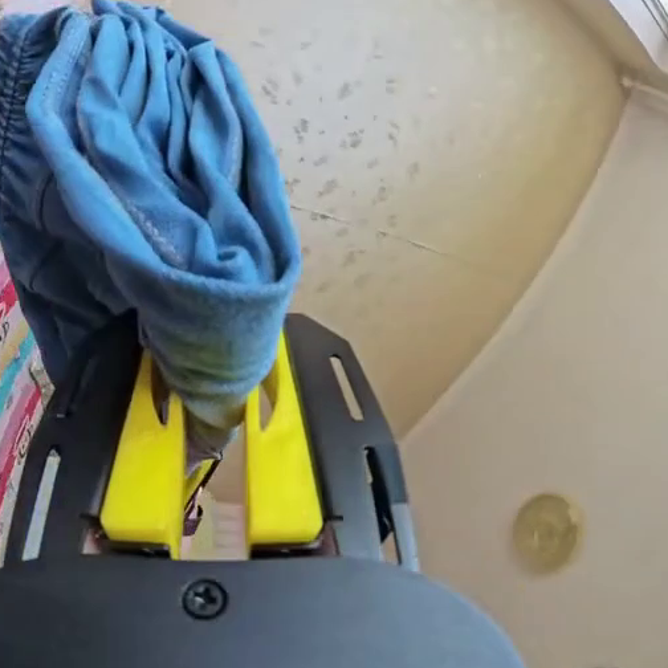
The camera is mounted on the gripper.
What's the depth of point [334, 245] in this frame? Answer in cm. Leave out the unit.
133.1
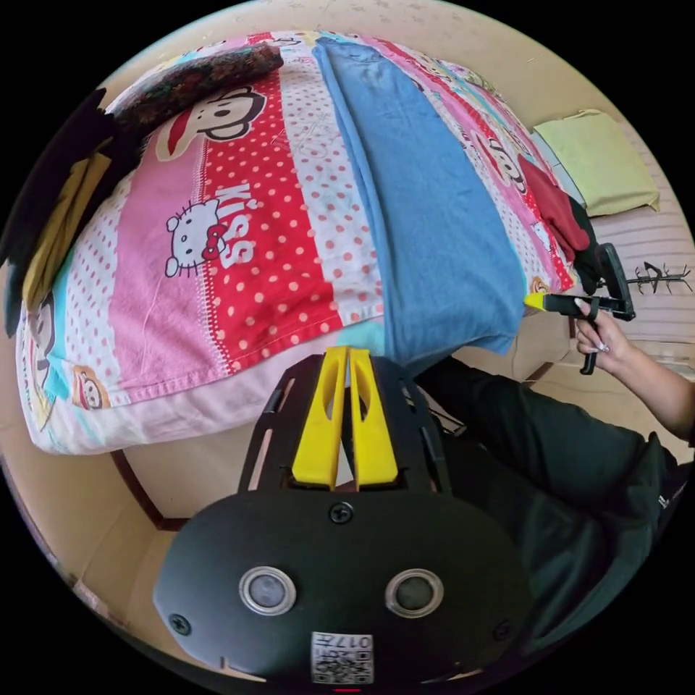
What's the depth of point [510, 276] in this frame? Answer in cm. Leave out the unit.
22.2
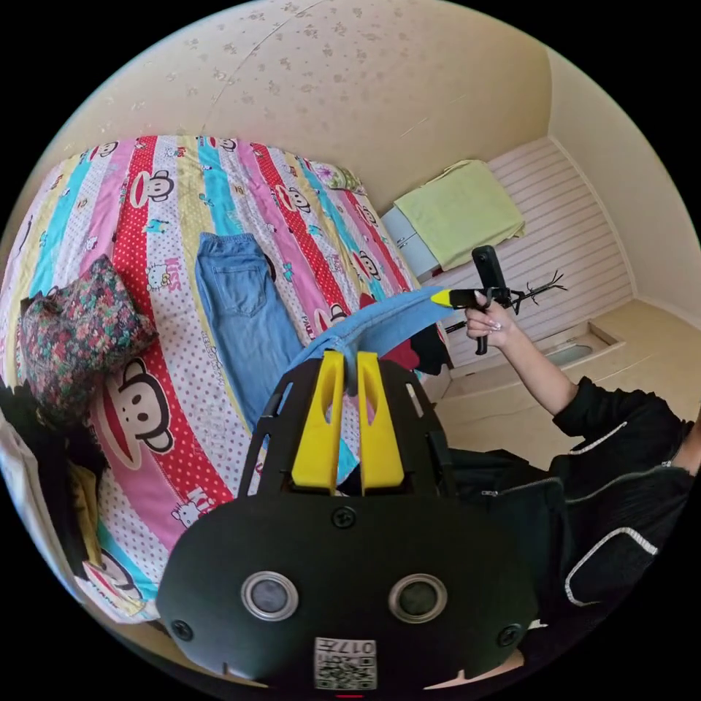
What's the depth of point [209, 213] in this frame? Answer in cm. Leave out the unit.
44.1
